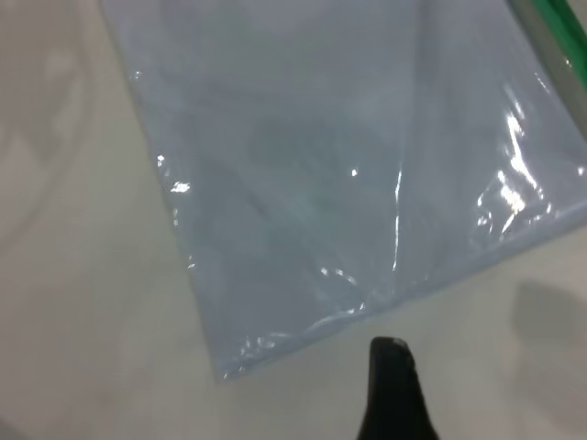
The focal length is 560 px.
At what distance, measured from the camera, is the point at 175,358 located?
1.123 ft

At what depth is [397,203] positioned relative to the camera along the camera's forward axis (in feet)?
0.899

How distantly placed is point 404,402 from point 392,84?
21.0 cm

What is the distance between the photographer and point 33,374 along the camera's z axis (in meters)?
0.409

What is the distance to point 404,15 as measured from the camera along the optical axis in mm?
276

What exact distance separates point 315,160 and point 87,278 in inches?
7.44

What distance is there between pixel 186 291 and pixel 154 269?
0.029 meters

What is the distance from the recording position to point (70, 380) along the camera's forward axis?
39.0 centimetres

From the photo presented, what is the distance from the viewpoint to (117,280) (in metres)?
0.370

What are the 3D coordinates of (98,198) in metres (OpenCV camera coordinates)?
(-0.129, -0.018, 0.381)

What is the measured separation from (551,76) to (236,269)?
18.7cm

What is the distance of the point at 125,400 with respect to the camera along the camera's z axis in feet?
1.190

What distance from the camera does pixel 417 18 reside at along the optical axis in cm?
27.3

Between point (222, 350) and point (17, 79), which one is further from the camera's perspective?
point (17, 79)

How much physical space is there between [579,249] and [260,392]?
177mm

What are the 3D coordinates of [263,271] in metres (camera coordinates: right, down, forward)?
(-0.014, 0.026, 0.312)

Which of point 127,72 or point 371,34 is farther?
point 127,72

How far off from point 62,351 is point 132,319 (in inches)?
2.82

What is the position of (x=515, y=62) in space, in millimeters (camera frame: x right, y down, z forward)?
(101, -72, 250)

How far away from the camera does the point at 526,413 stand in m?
0.242
